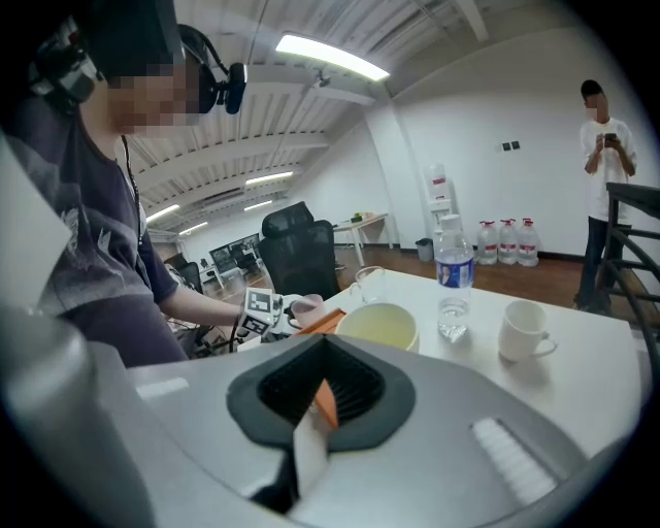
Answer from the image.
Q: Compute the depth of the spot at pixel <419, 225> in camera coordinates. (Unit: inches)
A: 89 in.
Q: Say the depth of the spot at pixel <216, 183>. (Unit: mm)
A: 3497 mm.
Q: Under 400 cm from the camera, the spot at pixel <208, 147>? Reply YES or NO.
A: YES.
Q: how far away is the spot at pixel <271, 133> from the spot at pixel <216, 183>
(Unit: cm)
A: 226 cm.
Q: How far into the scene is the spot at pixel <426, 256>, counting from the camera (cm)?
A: 210 cm.
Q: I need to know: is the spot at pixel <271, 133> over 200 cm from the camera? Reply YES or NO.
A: YES.
